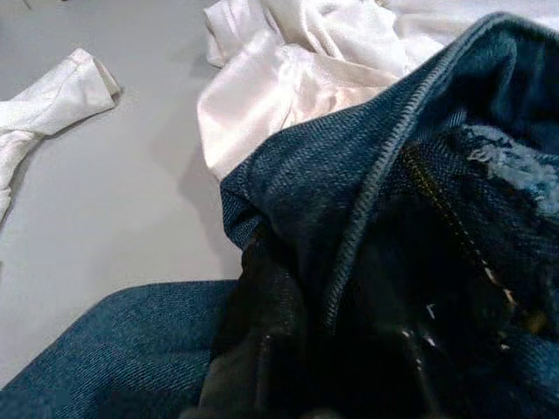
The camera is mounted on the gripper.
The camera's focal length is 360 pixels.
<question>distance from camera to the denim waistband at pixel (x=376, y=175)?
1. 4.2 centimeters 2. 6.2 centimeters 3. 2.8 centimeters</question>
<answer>2. 6.2 centimeters</answer>
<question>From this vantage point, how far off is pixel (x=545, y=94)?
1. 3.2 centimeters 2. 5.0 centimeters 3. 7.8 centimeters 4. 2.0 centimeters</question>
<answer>3. 7.8 centimeters</answer>
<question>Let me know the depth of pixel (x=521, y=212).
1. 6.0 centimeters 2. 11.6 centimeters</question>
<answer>1. 6.0 centimeters</answer>
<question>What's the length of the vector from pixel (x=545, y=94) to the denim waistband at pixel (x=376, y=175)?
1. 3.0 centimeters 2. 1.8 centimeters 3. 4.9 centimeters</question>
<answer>3. 4.9 centimeters</answer>
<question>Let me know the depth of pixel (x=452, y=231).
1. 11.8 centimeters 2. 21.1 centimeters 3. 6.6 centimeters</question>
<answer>3. 6.6 centimeters</answer>
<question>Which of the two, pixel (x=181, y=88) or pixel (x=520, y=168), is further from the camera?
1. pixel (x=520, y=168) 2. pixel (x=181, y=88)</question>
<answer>2. pixel (x=181, y=88)</answer>
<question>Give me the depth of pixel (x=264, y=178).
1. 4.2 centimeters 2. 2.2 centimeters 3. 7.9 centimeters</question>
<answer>3. 7.9 centimeters</answer>
